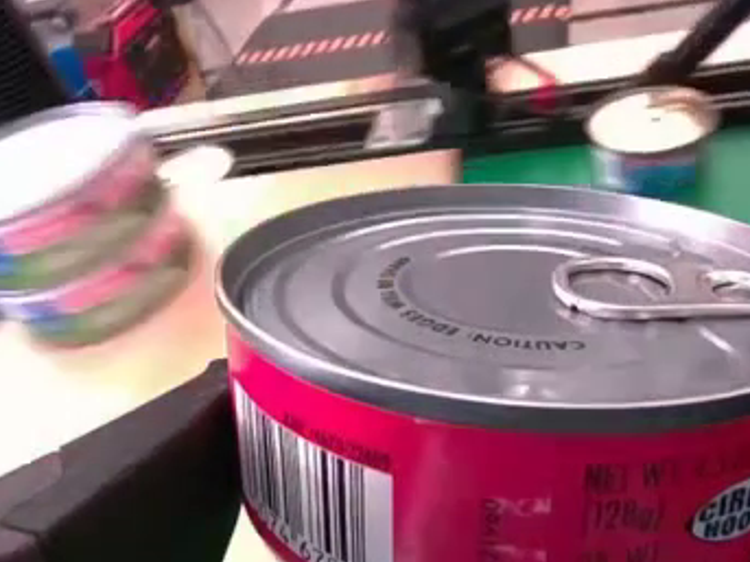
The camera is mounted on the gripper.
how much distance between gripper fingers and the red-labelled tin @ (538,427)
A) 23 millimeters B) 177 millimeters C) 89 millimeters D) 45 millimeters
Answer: D
